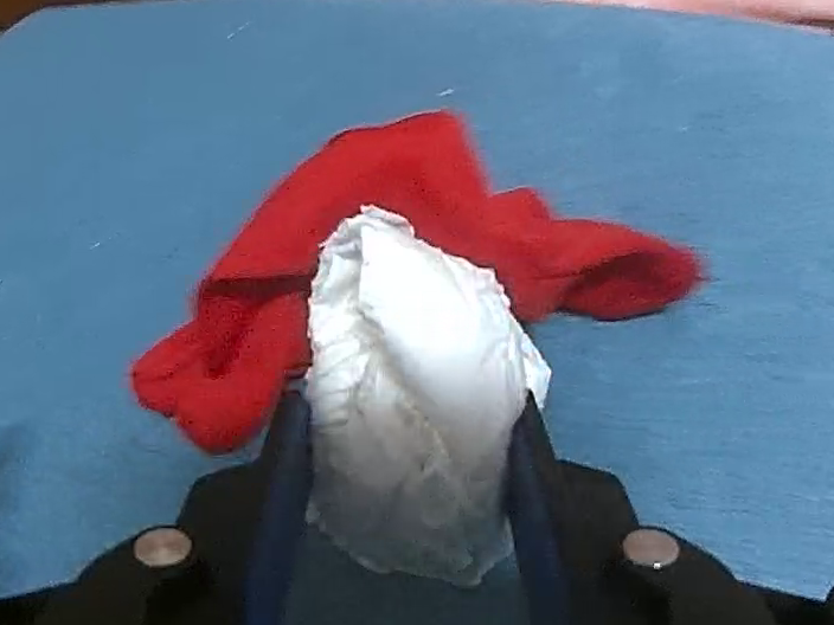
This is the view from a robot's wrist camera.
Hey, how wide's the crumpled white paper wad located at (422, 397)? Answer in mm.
That'd be about 34 millimetres.
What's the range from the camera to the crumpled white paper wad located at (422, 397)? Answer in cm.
Somewhere near 10.8 centimetres.
